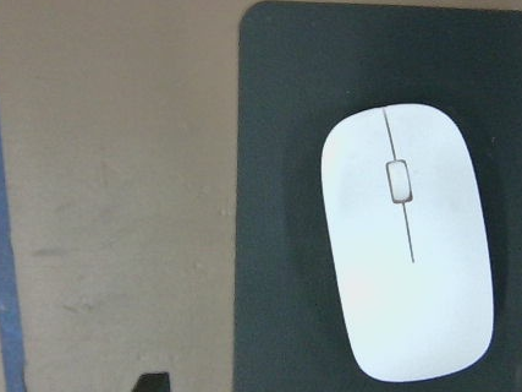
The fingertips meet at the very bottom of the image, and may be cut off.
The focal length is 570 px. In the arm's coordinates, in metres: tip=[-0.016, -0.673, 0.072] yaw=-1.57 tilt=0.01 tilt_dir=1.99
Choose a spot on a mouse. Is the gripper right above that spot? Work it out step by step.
Mouse: pixel (406, 222)
Spot straight below the gripper: (328, 292)
Error right in the picture ≈ 0.029 m
Error up in the picture ≈ 0.035 m
Picture right, in the arm's axes = (cos(yaw), sin(yaw)) = (cos(-1.57), sin(-1.57)) = (0.001, -1.000)
Picture up, in the arm's axes = (-sin(yaw), cos(yaw)) = (1.000, 0.001)
Move = error right × picture right + error up × picture up = 0.029 × (0.001, -1.000) + 0.035 × (1.000, 0.001) = (0.035, -0.029) m
Goal = tip + move = (-0.016, -0.673) + (0.035, -0.029) = (0.019, -0.702) m
Distance to move = √(0.035² + (-0.029)²) = 0.045 m
Lined up (within 0.02 m)? 0.045 ≥ 0.02, so no
